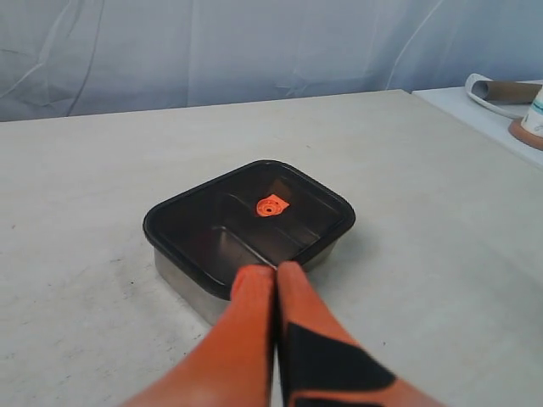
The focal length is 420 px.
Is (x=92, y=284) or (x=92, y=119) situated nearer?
(x=92, y=284)

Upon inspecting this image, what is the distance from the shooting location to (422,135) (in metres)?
0.883

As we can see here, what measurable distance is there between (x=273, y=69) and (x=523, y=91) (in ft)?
2.355

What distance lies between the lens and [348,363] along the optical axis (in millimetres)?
70

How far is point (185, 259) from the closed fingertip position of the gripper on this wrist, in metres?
0.268

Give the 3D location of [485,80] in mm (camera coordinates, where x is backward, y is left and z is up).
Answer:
(-1097, -561, 270)

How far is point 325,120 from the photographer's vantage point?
2.765ft

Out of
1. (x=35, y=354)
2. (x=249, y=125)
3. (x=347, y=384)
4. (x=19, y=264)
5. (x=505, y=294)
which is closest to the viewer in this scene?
(x=347, y=384)

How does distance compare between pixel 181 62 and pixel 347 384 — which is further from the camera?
pixel 181 62

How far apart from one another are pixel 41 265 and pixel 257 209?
0.734 ft

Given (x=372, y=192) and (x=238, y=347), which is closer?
(x=238, y=347)

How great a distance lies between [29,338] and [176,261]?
0.136 metres

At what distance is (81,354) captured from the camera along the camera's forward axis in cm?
35.4

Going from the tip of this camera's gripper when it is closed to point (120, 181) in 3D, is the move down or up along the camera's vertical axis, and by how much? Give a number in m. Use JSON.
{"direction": "up", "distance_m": 0.037}

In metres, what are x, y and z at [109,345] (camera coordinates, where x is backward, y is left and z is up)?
(-0.365, 0.138, -0.139)

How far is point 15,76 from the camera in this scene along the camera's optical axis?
25.15 inches

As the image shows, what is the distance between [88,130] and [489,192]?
670 millimetres

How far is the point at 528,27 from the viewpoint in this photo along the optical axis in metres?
1.294

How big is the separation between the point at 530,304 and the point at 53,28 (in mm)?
754

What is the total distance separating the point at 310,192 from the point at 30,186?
33.7cm

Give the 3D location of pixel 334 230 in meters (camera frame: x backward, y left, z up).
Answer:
(-0.444, -0.069, -0.048)

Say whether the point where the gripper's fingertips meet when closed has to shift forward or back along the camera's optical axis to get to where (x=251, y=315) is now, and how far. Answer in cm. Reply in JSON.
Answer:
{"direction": "back", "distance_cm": 3.2}

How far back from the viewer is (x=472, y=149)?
87.2 cm

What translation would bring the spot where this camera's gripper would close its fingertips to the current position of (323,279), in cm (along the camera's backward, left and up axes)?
(-35.9, -6.0, -7.7)

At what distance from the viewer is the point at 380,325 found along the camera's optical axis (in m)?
0.444

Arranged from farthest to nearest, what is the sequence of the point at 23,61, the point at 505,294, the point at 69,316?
the point at 23,61, the point at 505,294, the point at 69,316

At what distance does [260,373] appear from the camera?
0.220 feet
